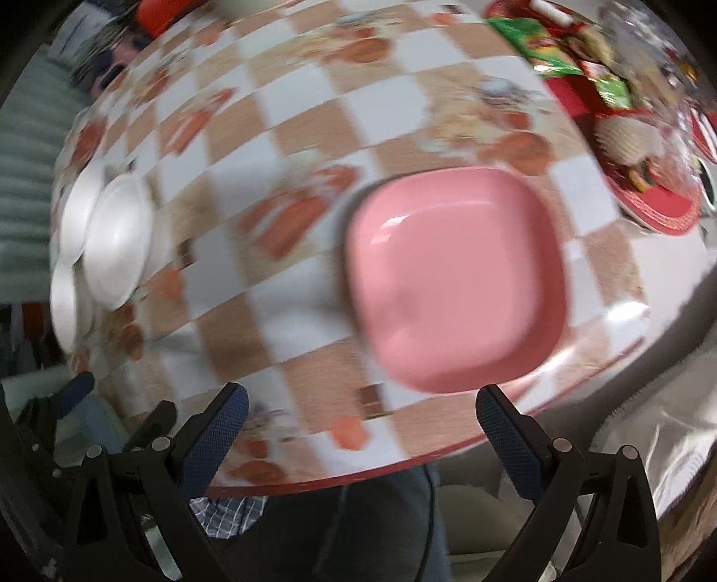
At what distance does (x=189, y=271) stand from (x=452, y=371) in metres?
0.251

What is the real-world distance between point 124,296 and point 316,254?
9.54 inches

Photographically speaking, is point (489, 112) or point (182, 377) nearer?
point (489, 112)

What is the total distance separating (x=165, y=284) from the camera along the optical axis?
23.3 cm

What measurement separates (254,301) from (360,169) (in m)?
0.140

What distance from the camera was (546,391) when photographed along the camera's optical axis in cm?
18.5

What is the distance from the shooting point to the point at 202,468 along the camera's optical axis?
0.210ft

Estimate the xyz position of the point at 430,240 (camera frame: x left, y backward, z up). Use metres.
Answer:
(-0.052, -0.198, 0.046)

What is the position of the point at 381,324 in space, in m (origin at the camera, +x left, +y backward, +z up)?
(-0.016, -0.207, -0.017)

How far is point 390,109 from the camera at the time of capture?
0.194m

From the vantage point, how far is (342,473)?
0.721 feet

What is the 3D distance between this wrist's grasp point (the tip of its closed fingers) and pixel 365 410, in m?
0.100

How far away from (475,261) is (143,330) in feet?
1.136

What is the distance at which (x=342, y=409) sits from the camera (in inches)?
8.53

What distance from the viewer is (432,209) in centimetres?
19.6

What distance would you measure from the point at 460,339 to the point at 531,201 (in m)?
0.125

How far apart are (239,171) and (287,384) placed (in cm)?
19.7

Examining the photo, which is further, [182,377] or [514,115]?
[182,377]

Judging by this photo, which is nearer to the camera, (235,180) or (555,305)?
(555,305)

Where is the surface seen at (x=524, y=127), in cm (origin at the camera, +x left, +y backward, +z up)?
(-14.8, -17.7, 15.8)

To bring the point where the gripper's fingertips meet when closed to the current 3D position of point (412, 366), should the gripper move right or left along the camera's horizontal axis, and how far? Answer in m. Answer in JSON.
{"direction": "right", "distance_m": 0.038}

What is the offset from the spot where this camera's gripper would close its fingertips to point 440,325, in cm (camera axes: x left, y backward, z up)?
(-5.9, -7.2, 1.9)

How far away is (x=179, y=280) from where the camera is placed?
0.230 m

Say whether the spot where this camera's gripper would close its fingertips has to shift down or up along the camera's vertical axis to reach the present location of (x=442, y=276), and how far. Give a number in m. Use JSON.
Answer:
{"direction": "up", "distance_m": 0.056}

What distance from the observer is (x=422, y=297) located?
0.203m
